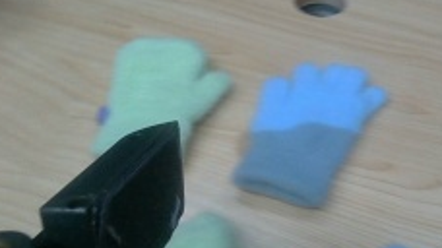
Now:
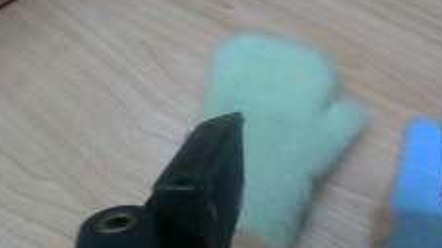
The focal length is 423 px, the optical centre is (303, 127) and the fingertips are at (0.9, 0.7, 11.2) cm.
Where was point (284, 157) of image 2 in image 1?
[169, 109]
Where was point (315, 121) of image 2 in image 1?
[191, 85]
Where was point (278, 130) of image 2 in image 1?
[164, 93]
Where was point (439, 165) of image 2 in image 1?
[283, 104]
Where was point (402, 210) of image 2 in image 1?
[257, 131]
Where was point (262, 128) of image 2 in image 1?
[153, 94]
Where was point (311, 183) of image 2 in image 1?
[191, 124]
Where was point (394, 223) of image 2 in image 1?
[252, 139]
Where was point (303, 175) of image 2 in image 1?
[182, 117]
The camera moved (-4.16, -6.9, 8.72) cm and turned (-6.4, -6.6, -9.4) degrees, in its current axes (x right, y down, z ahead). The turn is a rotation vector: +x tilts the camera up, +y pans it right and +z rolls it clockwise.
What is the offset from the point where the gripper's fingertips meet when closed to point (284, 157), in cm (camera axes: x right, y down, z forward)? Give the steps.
Same point in image 1: (169, 109)
Lens distortion: small
With the camera's turn undone = (169, 109) rotated by (6.4, 6.6, 9.4) degrees = (228, 45)
Disparity in y = 45 − 157 = -112 px
Pixels from centre = 45 − 127 = -82 px
Depth = (focal length × move down − pixels from centre × move ahead) ÷ disparity = (423 × (-6.9) − (-82) × 8.72) ÷ (-112) = (-2918.7 − (-715.04)) ÷ (-112) = -2203.66 ÷ (-112) = 19.7 cm
Right of the camera = (x − centre x) × depth ÷ focal length = (284 − 303) × 19.7 ÷ 423 = -0.9 cm
Down from the camera = (y − centre y) × depth ÷ focal length = (157 − 127) × 19.7 ÷ 423 = 1.4 cm
From the fingertips = (right, down, depth) − fingertips = (-0.9, 1.4, 19.7) − (0.9, 0.7, 11.2) = (-1.8, 0.7, 8.5) cm
Would closing now pinch that exact spot? no
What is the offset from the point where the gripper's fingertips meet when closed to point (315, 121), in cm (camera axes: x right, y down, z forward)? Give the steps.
Same point in image 1: (191, 85)
Lens distortion: small
With the camera's turn undone = (191, 85) rotated by (6.4, 6.6, 9.4) degrees = (252, 24)
Disparity in y = 24 − 121 = -97 px
Pixels from centre = 24 − 127 = -103 px
Depth = (focal length × move down − pixels from centre × move ahead) ÷ disparity = (423 × (-6.9) − (-103) × 8.72) ÷ (-97) = (-2918.7 − (-898.16)) ÷ (-97) = -2020.54 ÷ (-97) = 20.8 cm
Right of the camera = (x − centre x) × depth ÷ focal length = (315 − 303) × 20.8 ÷ 423 = 0.6 cm
Down from the camera = (y − centre y) × depth ÷ focal length = (121 − 127) × 20.8 ÷ 423 = -0.3 cm
From the fingertips = (right, down, depth) − fingertips = (0.6, -0.3, 20.8) − (0.9, 0.7, 11.2) = (-0.3, -1.0, 9.6) cm
Would closing now pinch that exact spot? no
